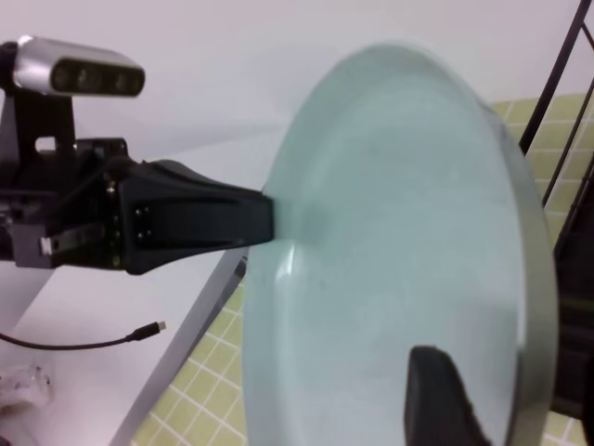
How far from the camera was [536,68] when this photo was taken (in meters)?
0.577

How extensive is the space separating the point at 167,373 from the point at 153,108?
0.502 m

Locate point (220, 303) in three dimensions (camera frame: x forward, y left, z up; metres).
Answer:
(0.764, 0.090, -0.086)

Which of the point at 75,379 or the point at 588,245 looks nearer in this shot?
the point at 588,245

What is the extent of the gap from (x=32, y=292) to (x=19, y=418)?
35.9 centimetres

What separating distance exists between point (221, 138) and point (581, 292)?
678mm

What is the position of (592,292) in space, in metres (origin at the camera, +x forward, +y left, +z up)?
(0.431, -0.231, -0.040)

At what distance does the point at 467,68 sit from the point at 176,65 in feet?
1.445

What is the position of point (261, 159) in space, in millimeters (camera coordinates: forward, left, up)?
(865, 39, 123)

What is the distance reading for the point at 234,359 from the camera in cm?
65.0

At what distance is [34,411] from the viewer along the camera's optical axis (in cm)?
86.7

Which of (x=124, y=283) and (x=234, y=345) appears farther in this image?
(x=124, y=283)

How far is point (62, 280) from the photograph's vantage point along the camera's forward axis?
3.556ft

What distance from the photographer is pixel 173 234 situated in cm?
29.5

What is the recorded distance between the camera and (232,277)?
30.81 inches

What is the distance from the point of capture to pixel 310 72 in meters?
0.752

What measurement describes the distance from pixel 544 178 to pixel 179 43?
0.524m

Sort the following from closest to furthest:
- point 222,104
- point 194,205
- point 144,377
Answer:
point 194,205
point 144,377
point 222,104

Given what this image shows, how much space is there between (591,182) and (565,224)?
4.5cm

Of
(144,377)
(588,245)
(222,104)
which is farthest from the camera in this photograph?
(222,104)

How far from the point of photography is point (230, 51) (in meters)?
0.776

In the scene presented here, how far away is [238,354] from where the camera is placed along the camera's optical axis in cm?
65.0

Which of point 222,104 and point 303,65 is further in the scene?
point 222,104
